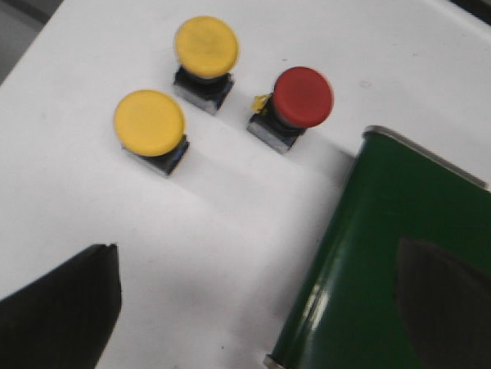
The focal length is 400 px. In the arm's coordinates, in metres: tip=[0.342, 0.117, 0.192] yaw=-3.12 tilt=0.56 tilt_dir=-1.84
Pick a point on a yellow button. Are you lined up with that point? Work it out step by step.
Yellow button: pixel (148, 120)
Going straight down, the gripper lands at: (205, 265)
Gap right in the picture ≈ -0.041 m
Gap up in the picture ≈ 0.081 m
Picture right, in the arm's axes = (cos(yaw), sin(yaw)) = (cos(-3.12), sin(-3.12)) = (-1.000, -0.022)
Picture up, in the arm's axes = (-sin(yaw), cos(yaw)) = (0.022, -1.000)
Move = gap right × picture right + gap up × picture up = -0.041 × (-1.000, -0.022) + 0.081 × (0.022, -1.000) = (0.043, -0.080) m
Goal = tip + move = (0.342, 0.117) + (0.043, -0.080) = (0.385, 0.037) m
Distance to move = √(0.043² + (-0.080)²) = 0.091 m
Lined up (within 0.02 m)? 0.091 ≥ 0.02, so no
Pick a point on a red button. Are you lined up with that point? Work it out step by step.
Red button: pixel (303, 96)
Going straight down, the gripper lands at: (205, 265)
Gap right in the picture ≈ 0.048 m
Gap up in the picture ≈ 0.104 m
Picture right, in the arm's axes = (cos(yaw), sin(yaw)) = (cos(-3.12), sin(-3.12)) = (-1.000, -0.022)
Picture up, in the arm's axes = (-sin(yaw), cos(yaw)) = (0.022, -1.000)
Move = gap right × picture right + gap up × picture up = 0.048 × (-1.000, -0.022) + 0.104 × (0.022, -1.000) = (-0.046, -0.105) m
Goal = tip + move = (0.342, 0.117) + (-0.046, -0.105) = (0.296, 0.012) m
Distance to move = √((-0.046)² + (-0.105)²) = 0.115 m
Lined up (within 0.02 m)? 0.115 ≥ 0.02, so no
